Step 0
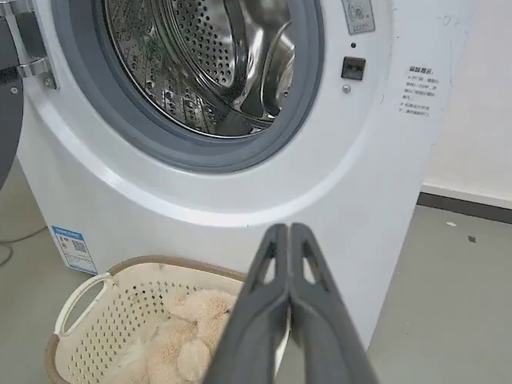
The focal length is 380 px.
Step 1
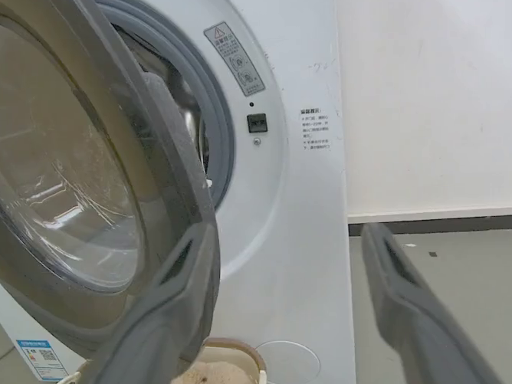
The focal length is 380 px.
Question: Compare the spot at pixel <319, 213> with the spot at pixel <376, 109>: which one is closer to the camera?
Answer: That's the spot at pixel <319, 213>.

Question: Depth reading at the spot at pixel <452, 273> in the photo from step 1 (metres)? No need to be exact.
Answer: 0.86 metres or so.

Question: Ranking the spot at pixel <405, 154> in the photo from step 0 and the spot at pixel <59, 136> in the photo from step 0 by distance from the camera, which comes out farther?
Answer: The spot at pixel <59, 136> in the photo from step 0 sits farther back.

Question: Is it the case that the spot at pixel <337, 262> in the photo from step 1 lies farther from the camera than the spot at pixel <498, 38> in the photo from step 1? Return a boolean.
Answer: False

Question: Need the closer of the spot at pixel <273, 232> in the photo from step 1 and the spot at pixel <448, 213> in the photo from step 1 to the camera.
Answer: the spot at pixel <273, 232> in the photo from step 1

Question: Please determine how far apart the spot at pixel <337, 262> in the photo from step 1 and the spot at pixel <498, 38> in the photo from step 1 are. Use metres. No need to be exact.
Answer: Somewhere around 0.67 metres.

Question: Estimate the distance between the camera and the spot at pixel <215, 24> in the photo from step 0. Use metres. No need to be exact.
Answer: It's about 0.81 metres away.

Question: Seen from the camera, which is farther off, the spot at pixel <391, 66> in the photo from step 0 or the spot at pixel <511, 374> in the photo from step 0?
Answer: The spot at pixel <511, 374> in the photo from step 0 sits farther back.

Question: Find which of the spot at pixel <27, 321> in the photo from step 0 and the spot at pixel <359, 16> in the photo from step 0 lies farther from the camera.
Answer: I'd go with the spot at pixel <27, 321> in the photo from step 0.

